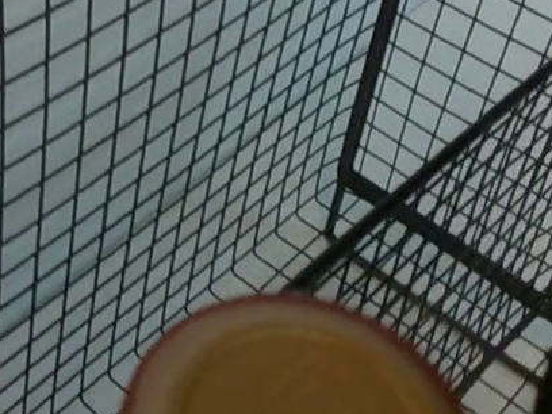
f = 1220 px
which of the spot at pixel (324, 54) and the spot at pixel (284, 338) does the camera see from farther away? the spot at pixel (324, 54)
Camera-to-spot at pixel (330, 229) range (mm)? 555 mm
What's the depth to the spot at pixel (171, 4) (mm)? 418 mm
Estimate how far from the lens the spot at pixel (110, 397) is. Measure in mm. 469 mm
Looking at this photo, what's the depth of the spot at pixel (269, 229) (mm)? 545 mm
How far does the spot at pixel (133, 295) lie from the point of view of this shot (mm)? 504 mm
